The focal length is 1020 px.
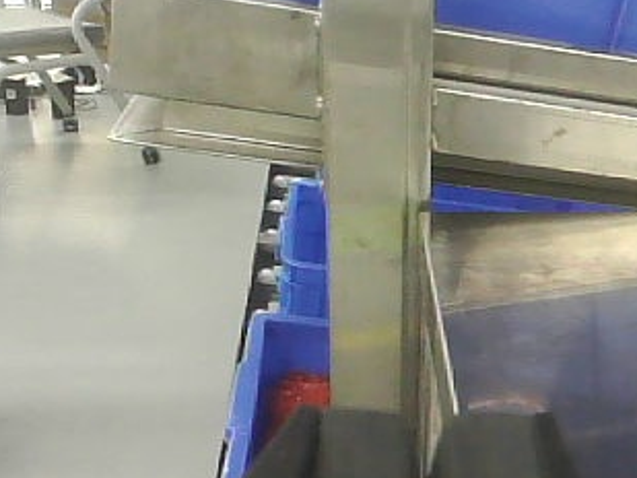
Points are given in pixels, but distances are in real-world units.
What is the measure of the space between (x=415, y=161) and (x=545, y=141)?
0.082 metres

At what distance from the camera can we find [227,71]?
0.642 metres

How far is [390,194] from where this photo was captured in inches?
24.19

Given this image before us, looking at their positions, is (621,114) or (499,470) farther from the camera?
(621,114)

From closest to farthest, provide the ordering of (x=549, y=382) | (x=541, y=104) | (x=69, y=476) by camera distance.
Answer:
(x=549, y=382) → (x=541, y=104) → (x=69, y=476)

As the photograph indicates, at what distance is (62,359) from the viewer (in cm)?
209.0

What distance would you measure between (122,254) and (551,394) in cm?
229.1

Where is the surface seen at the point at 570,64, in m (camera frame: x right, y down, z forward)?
(0.160, -0.111, 0.638)

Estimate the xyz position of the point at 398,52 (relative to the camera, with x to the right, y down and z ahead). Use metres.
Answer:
(0.046, -0.107, 0.581)

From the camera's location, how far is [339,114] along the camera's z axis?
596mm

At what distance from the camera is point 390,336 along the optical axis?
650 mm

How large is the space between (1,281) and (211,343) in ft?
1.936

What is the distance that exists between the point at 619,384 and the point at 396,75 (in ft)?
0.860

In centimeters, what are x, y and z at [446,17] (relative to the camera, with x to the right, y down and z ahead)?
(8.4, -14.6, 66.7)

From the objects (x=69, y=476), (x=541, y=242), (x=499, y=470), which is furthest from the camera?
(x=69, y=476)

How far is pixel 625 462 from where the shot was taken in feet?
1.101

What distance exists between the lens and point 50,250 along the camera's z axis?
261.4 centimetres

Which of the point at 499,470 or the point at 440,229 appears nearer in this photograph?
the point at 499,470

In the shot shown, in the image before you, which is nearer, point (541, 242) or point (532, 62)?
point (541, 242)

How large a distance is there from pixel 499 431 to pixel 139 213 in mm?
2809

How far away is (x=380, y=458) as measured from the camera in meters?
0.104

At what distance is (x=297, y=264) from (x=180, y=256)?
1153 millimetres

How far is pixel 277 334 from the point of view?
4.284 ft
